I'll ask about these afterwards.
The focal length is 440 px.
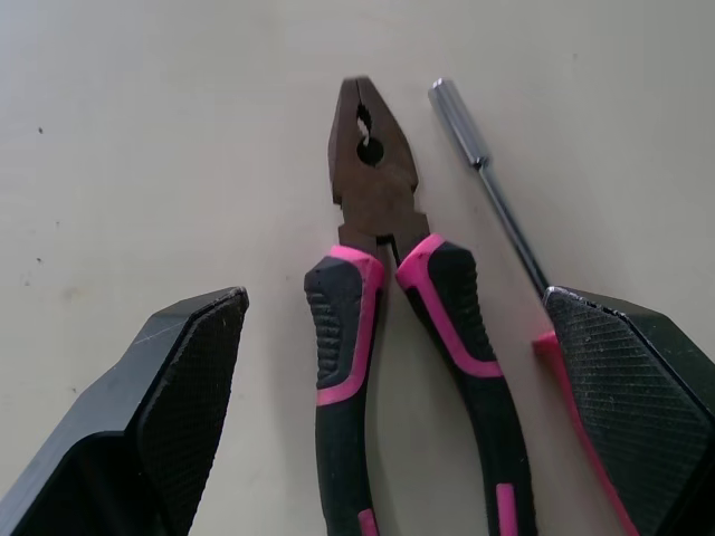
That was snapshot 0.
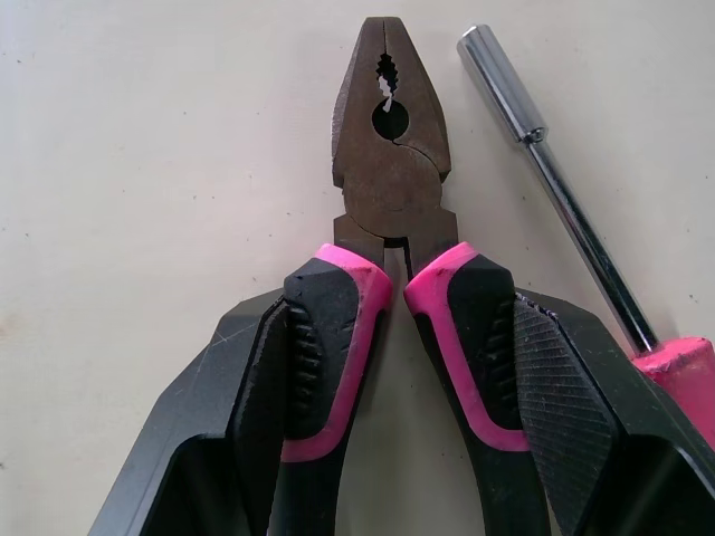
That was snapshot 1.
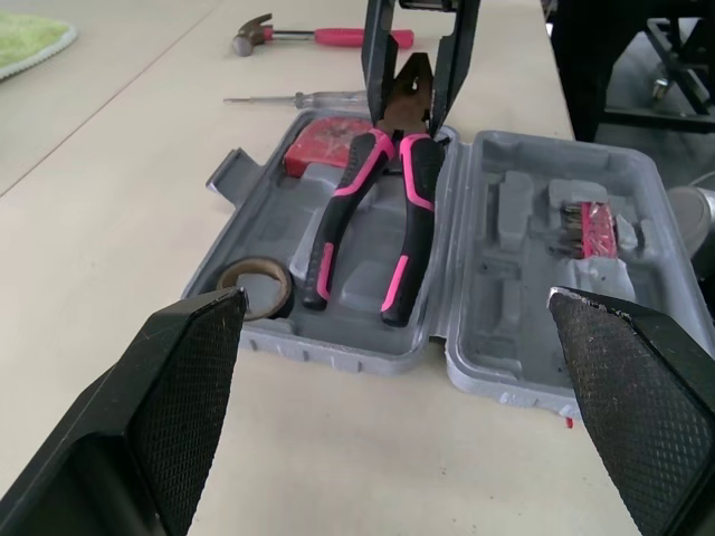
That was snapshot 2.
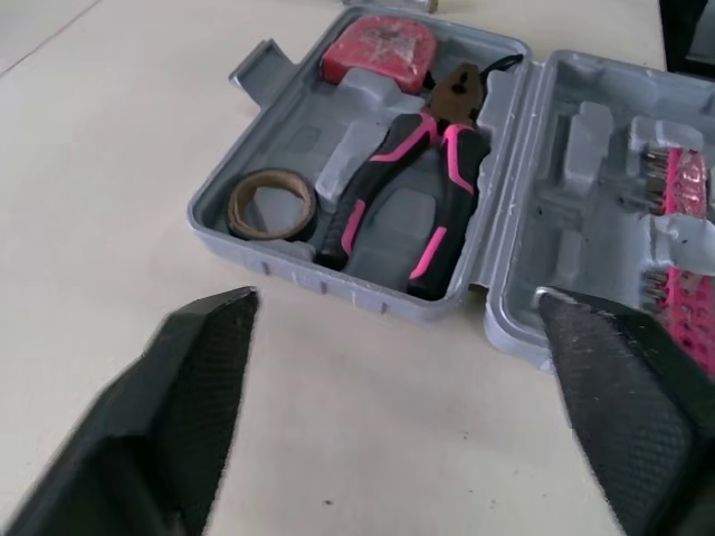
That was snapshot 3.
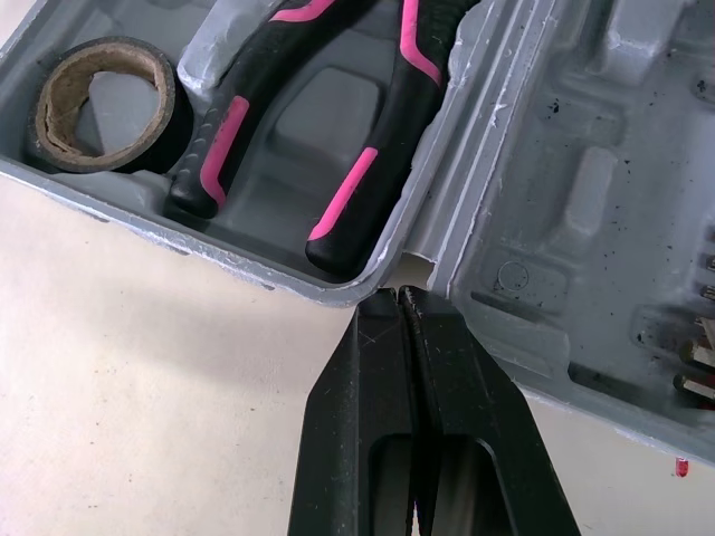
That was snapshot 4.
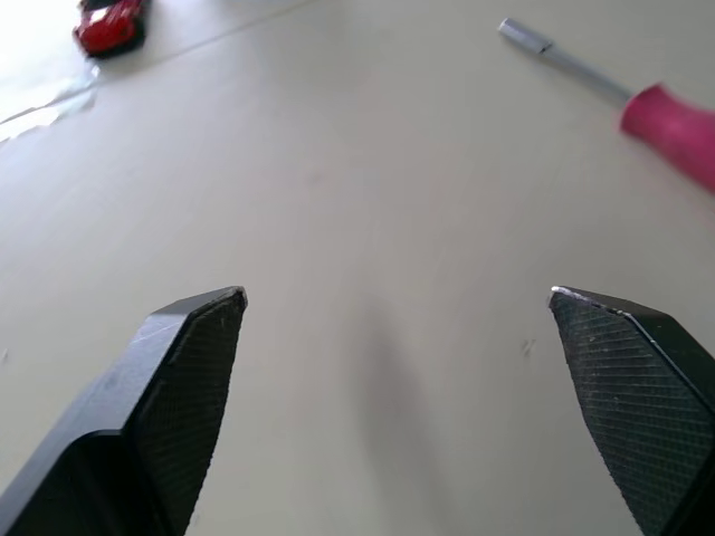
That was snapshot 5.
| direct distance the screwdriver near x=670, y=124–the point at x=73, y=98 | 14.5in |
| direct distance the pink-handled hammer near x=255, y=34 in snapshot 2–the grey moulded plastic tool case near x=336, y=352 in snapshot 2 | 15.0in |
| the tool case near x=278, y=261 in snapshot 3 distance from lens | 6.8in |
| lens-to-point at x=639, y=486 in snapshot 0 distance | 2.7in |
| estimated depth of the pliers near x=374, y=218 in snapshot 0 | 5.3in |
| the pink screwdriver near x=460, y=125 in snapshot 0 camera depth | 5.9in |
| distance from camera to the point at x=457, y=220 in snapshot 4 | 4.0in |
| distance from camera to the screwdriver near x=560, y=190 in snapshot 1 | 4.1in |
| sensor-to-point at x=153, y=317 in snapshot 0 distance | 2.9in |
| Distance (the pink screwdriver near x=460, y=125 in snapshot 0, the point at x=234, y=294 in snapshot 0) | 3.8in |
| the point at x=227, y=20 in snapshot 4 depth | 4.9in |
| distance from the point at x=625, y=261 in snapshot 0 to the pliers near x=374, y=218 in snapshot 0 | 3.3in |
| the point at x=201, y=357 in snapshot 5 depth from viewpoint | 2.9in |
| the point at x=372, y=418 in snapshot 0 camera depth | 5.0in |
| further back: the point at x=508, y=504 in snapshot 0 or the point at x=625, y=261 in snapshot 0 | the point at x=625, y=261 in snapshot 0 |
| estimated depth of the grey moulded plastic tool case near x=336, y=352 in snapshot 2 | 7.6in |
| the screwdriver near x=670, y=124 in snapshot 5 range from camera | 6.8in |
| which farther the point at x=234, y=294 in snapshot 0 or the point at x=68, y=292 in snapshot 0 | the point at x=68, y=292 in snapshot 0 |
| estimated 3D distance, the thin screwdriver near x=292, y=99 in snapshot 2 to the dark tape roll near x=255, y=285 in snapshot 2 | 8.2in |
